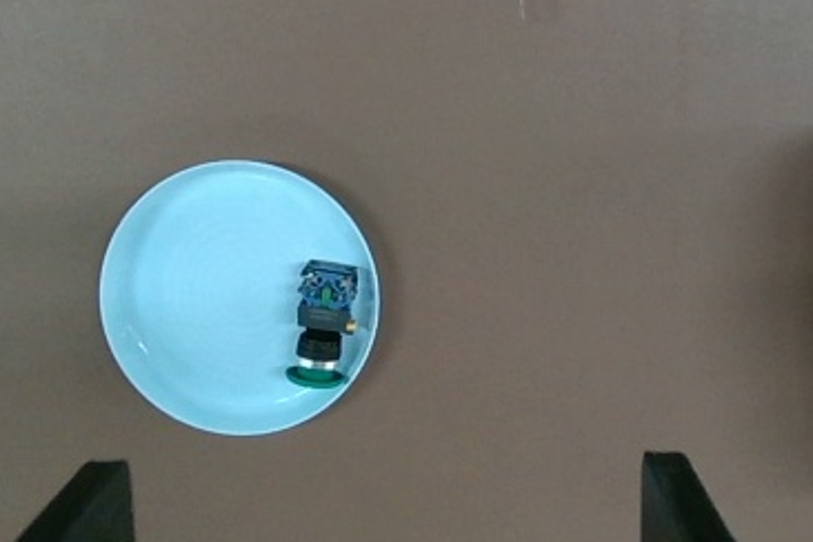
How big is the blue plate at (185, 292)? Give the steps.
Physical size ≈ 18.5 cm
Edge pixels: (140, 199), (338, 397)
Apparent size = sqrt((338 - 140)^2 + (397 - 199)^2) = 280 px
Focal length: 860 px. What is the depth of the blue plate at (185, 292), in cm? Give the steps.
Distance = focal length * physical size / apparent size = 860 * 18.5 / 280 = 56.8 cm
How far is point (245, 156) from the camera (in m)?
0.575
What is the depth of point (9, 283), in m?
0.583
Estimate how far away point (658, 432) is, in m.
0.586
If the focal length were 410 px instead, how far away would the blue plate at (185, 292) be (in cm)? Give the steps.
Distance = focal length * physical size / apparent size = 410 * 18.5 / 280 = 27.1 cm
